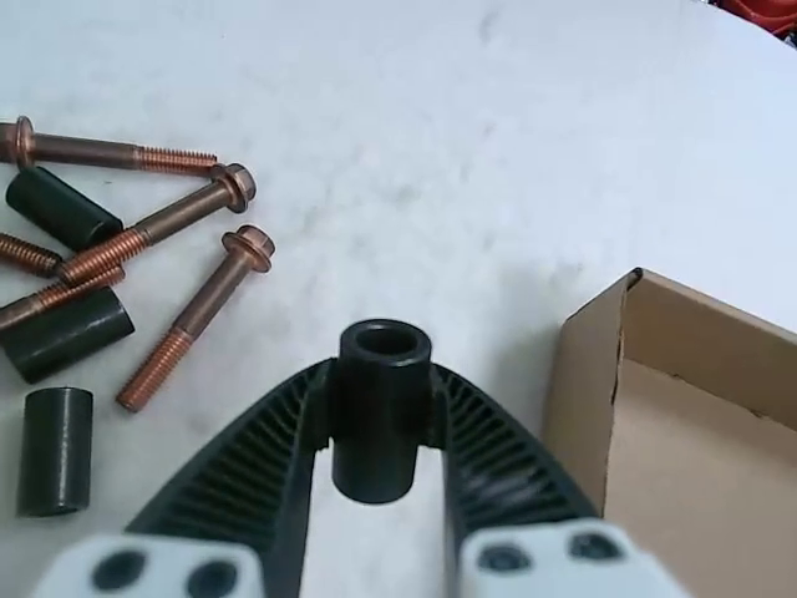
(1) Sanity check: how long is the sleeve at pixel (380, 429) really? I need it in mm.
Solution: 43 millimeters
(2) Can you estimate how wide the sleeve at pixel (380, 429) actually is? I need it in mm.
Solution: 22 millimeters
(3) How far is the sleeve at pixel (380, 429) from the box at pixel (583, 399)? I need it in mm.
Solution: 103 millimeters
